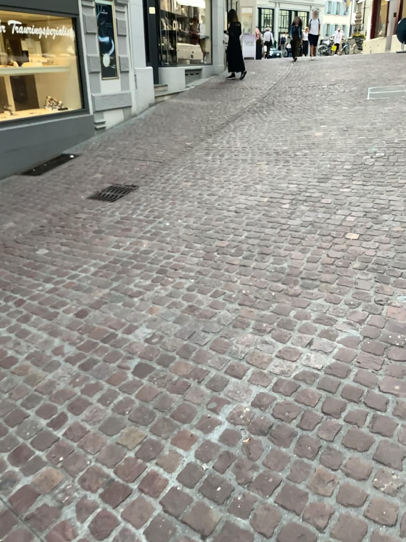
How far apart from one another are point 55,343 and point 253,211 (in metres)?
2.13

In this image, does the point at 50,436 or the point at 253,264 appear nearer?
the point at 50,436

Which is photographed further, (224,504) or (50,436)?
(50,436)

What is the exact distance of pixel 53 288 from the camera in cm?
308

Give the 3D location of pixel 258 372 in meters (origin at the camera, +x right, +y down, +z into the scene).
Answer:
(0.26, 0.49, 2.09)

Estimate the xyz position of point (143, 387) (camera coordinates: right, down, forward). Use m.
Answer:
(-0.27, 0.56, 2.08)

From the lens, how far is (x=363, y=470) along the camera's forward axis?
5.15 feet

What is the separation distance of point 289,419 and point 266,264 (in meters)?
1.39

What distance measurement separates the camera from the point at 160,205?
4418 mm

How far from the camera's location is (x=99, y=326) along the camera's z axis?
2.58 metres

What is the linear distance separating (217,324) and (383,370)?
87 centimetres

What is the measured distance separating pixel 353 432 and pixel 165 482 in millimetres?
725

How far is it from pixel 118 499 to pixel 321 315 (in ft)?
4.54

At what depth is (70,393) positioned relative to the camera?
2102 mm

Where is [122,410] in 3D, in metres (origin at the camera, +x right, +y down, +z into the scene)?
(-0.34, 0.63, 1.96)

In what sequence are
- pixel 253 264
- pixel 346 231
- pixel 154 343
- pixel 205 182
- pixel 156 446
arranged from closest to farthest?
pixel 156 446 < pixel 154 343 < pixel 253 264 < pixel 346 231 < pixel 205 182

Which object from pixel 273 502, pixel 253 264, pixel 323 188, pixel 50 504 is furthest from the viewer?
pixel 323 188

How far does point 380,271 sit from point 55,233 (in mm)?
2758

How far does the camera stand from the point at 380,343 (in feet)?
7.19

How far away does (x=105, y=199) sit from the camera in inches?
191

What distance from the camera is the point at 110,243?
3.69 m

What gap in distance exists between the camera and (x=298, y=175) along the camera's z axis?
466 centimetres

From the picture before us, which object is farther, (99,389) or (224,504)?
(99,389)
